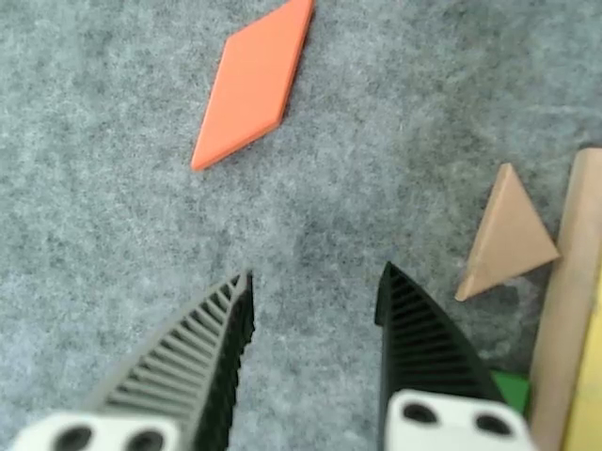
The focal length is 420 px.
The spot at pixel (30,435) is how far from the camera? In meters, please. 0.069 meters from the camera.
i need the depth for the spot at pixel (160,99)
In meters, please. Roughly 0.152 meters.
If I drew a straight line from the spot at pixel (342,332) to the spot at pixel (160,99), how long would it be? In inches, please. That's roughly 4.1 inches.
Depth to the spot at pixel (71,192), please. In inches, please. About 6.1 inches from the camera.
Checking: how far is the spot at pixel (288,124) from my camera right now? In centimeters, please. Roughly 14.6 centimeters from the viewpoint.
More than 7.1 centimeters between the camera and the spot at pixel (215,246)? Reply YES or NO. YES
